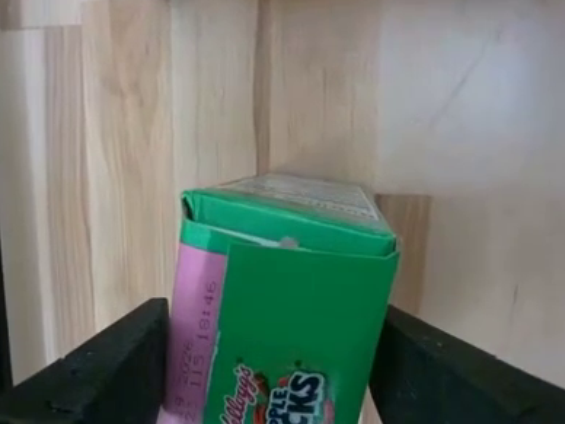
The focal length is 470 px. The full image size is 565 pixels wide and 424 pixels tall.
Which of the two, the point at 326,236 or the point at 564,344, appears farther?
the point at 564,344

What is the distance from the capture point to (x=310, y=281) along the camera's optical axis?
8.5 cm

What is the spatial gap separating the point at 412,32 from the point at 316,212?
0.127 metres

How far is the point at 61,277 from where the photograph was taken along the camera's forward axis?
22.4cm

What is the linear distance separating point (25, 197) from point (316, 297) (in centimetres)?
19.4

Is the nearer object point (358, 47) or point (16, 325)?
point (358, 47)

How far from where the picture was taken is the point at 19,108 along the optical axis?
21.8cm

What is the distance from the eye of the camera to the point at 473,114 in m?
0.193

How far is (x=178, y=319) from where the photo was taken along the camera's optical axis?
0.291 ft

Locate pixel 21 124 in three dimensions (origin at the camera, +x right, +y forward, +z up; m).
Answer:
(-0.128, 0.219, 0.043)

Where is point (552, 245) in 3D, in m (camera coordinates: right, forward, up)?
(0.103, 0.195, -0.013)

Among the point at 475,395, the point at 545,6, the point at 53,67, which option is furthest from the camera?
the point at 53,67

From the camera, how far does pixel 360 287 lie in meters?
0.085

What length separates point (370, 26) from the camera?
0.639 ft

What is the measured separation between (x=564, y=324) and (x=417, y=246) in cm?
6.3

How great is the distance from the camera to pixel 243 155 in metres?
0.206

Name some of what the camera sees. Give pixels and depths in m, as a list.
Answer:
- green cereal box (284, 332): 0.085 m
